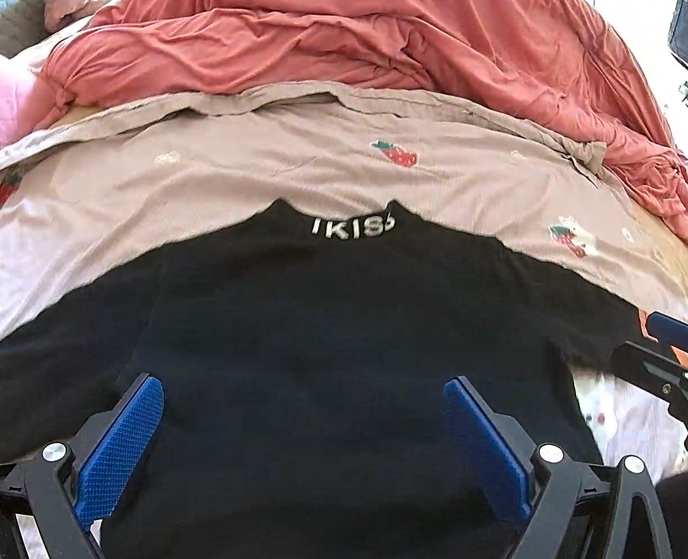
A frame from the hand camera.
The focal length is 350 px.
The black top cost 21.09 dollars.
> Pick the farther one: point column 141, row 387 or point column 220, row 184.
point column 220, row 184
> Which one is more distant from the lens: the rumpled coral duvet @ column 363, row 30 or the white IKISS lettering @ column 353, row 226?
the rumpled coral duvet
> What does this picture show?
A black long-sleeved top is spread out on a bed with patterned bedding and a rumpled coral cover, with blue-padded gripper fingers in the foreground.
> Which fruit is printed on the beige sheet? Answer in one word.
Strawberry
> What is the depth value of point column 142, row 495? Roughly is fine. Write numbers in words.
seventeen centimetres
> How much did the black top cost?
21.09 dollars
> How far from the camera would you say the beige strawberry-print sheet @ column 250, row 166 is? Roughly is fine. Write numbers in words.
forty centimetres
